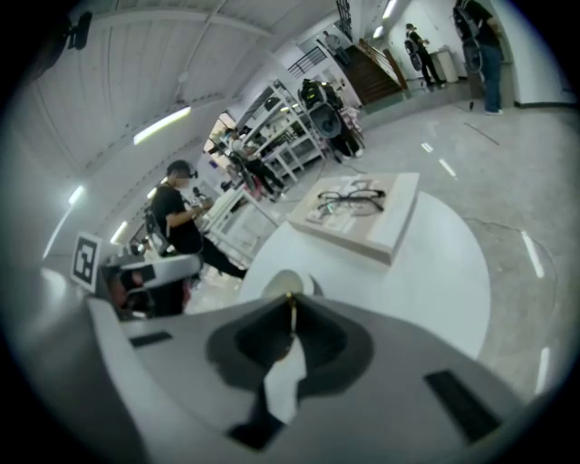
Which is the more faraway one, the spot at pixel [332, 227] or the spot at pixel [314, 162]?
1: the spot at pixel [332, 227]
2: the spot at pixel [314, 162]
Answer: 2
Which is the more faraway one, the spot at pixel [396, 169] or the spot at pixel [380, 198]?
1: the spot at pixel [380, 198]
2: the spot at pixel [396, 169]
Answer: 2
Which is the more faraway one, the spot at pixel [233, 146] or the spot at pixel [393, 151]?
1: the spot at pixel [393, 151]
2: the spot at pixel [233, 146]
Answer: 2
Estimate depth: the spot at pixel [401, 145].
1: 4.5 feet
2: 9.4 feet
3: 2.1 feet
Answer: 1
